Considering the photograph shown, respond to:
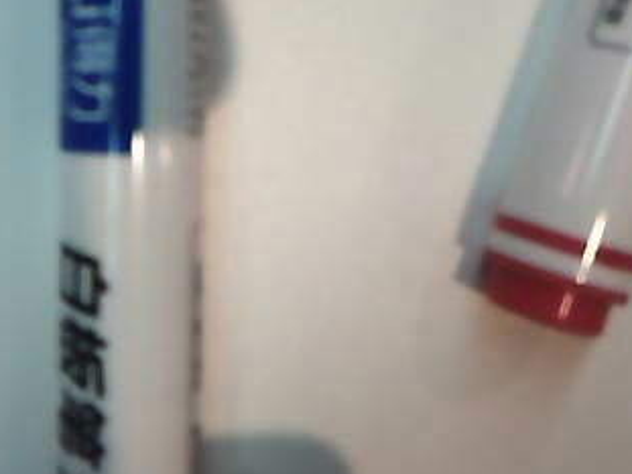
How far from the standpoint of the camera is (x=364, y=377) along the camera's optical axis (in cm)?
10.8

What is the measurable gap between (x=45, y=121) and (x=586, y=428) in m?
0.072

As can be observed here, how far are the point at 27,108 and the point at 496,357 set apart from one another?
0.197 feet

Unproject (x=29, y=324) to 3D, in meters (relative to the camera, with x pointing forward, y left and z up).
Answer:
(0.099, 0.031, -0.010)

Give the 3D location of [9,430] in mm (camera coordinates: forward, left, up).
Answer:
(101, 34, -21)

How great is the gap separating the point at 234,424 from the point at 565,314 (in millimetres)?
38

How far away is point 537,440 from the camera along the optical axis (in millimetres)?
113

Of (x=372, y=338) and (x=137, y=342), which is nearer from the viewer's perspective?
(x=137, y=342)

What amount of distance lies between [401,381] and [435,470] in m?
0.012

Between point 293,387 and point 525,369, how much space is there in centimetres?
2.7

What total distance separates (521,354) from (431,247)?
1.7cm

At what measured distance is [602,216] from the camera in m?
0.097

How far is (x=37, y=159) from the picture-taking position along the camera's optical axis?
0.096 metres

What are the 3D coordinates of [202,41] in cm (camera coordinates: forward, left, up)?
(8.8, 1.1, 1.9)

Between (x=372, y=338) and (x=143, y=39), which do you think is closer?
(x=143, y=39)

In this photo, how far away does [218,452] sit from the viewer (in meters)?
0.106

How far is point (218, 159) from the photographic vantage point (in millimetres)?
100

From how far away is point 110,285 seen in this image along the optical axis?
84mm

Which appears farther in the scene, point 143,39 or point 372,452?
point 372,452

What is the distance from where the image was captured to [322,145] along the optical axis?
0.334ft

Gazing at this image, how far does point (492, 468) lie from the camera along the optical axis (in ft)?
0.370
